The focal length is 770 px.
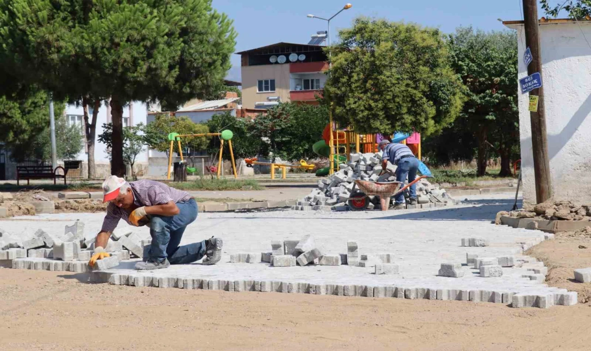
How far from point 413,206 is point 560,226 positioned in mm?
6627

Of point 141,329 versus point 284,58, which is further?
point 284,58

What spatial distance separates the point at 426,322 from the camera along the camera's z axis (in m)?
5.86

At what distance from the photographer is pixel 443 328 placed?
18.6 ft

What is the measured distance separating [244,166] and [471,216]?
4014 cm

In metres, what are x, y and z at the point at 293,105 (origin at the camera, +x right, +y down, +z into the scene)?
(-0.12, -5.22, 57.56)

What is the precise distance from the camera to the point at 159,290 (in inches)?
293

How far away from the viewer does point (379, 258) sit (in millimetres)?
8492

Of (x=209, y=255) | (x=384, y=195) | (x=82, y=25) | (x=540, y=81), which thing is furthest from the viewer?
(x=82, y=25)

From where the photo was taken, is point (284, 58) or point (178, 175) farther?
point (284, 58)

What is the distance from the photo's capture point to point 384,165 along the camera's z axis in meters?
17.9

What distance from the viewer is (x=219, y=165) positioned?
3991 cm

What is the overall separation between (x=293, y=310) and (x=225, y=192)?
2042cm

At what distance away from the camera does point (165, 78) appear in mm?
26562

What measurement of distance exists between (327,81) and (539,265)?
21974 millimetres

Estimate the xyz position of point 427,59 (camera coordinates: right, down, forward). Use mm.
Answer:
(4988, -4378, 29109)

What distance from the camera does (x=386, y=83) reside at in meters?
28.2

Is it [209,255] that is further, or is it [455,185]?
[455,185]

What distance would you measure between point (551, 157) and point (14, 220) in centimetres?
1099

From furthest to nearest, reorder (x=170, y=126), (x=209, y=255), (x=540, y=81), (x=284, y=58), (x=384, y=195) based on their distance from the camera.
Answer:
(x=284, y=58), (x=170, y=126), (x=384, y=195), (x=540, y=81), (x=209, y=255)

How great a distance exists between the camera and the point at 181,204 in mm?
8297

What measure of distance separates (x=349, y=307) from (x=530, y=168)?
31.5 ft

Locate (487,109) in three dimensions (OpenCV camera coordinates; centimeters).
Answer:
(862, -295, 3462)
